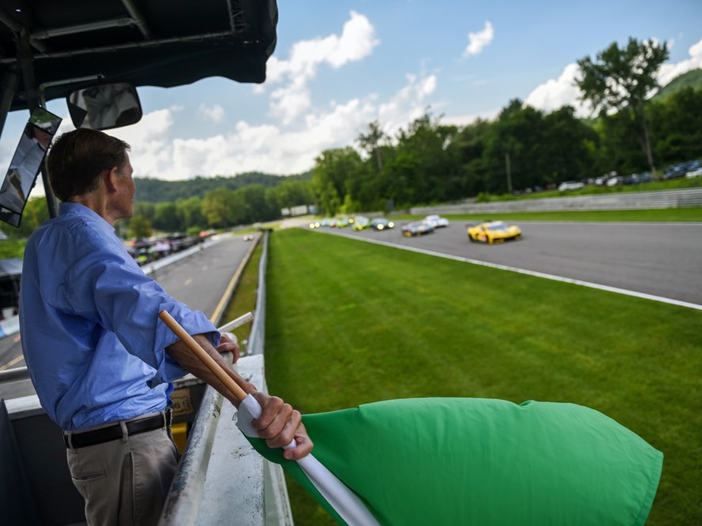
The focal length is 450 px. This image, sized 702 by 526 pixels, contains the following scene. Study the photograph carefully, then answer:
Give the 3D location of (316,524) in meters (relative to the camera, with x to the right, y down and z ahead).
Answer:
(-0.35, 2.65, 4.53)

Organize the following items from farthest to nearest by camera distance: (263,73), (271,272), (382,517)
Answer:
1. (271,272)
2. (263,73)
3. (382,517)

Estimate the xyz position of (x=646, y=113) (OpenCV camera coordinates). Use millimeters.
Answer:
(51863, -26309, 78390)

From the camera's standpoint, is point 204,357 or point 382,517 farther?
point 382,517

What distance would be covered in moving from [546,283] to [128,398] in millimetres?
12752

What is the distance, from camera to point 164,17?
2.82m

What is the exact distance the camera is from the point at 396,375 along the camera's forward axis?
26.0 feet

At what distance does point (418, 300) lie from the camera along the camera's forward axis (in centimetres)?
1351

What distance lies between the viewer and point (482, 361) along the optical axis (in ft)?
25.9

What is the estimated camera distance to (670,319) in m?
8.45

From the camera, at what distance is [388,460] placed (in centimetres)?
180

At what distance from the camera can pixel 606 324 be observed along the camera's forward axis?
28.9 feet

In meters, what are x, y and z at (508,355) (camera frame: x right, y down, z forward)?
(2.84, 1.66, 8.01)

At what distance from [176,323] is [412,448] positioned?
1091mm

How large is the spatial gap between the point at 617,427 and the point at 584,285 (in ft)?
36.4

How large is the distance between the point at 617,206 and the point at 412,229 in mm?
14574

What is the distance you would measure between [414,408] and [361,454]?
32cm

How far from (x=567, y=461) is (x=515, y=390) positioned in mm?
5028

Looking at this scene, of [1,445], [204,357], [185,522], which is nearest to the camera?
[185,522]

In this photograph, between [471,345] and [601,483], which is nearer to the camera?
[601,483]

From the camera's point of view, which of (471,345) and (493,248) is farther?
(493,248)

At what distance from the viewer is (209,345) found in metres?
1.50

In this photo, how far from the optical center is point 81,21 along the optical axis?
2739 mm
